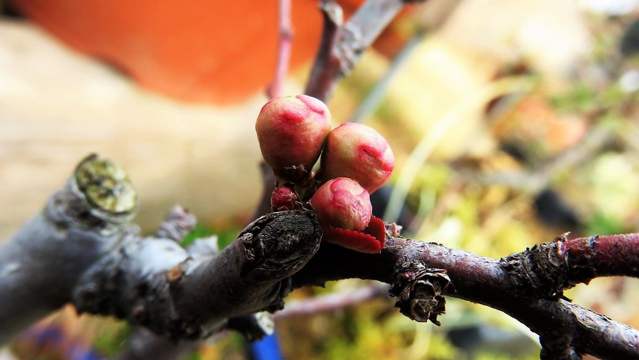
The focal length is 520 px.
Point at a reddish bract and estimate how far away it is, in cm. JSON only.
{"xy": [359, 238], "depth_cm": 4.7}
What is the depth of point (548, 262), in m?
0.046
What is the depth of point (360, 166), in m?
0.050
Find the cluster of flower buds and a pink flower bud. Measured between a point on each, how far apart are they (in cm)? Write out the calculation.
Cluster of flower buds: at (336, 170), depth ≈ 5.1 cm
Pink flower bud: at (293, 131), depth ≈ 4.9 cm
Offset across the image ≈ 0.6 cm
Depth offset = 5.1 − 4.9 = 0.2 cm
Distance = √(offset across the image² + depth offset²) = √(0.6² + 0.2²) = 0.6 cm
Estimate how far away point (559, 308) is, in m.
0.048
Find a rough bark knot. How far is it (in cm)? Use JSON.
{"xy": [420, 292], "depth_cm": 4.6}
